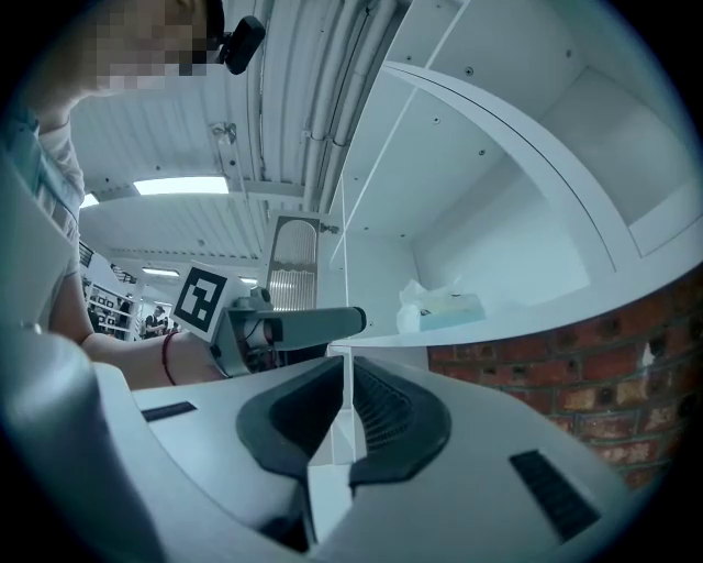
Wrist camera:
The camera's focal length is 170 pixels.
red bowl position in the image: No red bowl in this image
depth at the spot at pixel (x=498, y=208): 26.4cm
